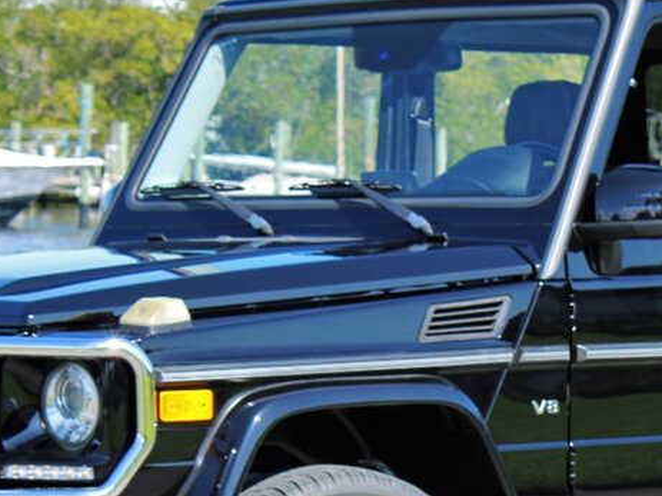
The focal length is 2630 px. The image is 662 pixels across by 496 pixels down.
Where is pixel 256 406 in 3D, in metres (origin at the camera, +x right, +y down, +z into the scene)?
(-0.18, 0.38, 6.38)

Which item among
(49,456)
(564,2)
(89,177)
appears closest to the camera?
(49,456)

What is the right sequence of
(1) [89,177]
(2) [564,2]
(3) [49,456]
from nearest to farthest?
(3) [49,456] < (2) [564,2] < (1) [89,177]

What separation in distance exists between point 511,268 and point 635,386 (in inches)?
20.0

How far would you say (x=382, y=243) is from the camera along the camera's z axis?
283 inches

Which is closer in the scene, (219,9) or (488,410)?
(488,410)

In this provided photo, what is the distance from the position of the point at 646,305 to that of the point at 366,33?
1.37 meters

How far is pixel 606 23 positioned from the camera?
7.32 meters

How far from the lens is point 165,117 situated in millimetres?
8253

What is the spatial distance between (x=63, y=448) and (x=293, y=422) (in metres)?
0.73

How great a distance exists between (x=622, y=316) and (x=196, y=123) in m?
1.79

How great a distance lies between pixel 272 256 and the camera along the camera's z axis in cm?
693

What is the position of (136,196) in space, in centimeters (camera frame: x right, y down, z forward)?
(-59, -16, 809)

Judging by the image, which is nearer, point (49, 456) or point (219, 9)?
point (49, 456)

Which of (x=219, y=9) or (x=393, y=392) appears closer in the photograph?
(x=393, y=392)

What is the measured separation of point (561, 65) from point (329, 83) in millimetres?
897

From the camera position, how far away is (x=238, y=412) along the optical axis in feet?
20.9

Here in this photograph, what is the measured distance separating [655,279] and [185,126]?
180 cm

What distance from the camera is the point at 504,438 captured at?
6.87 meters

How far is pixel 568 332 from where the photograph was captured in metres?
6.96

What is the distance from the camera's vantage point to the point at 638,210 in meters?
7.01

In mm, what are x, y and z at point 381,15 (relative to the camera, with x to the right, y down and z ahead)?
(151, -698, 7915)

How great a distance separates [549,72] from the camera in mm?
7455
